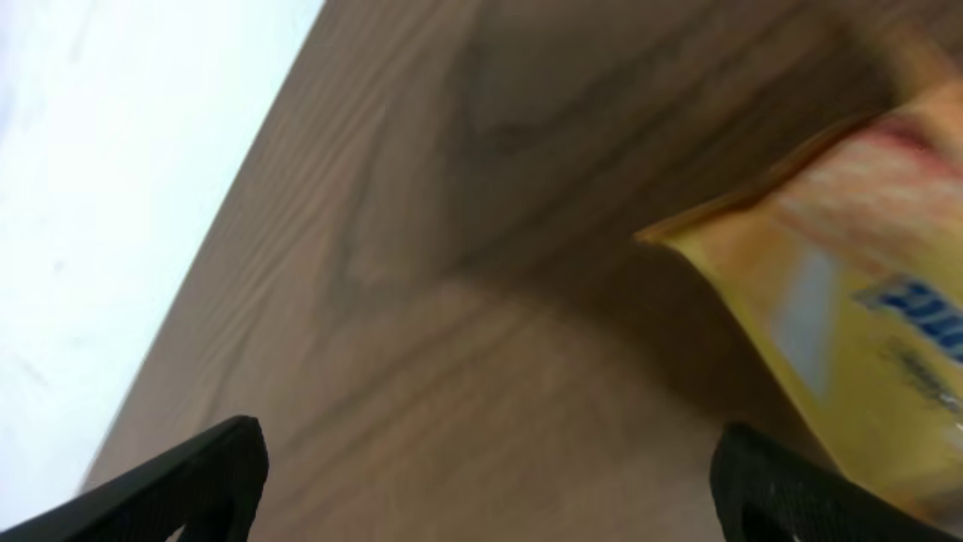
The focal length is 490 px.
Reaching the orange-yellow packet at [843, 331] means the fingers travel 0.064 metres right, 0.025 metres up and 0.002 metres forward.
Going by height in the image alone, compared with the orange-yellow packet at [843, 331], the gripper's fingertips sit lower.
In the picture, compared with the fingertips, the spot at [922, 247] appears higher.
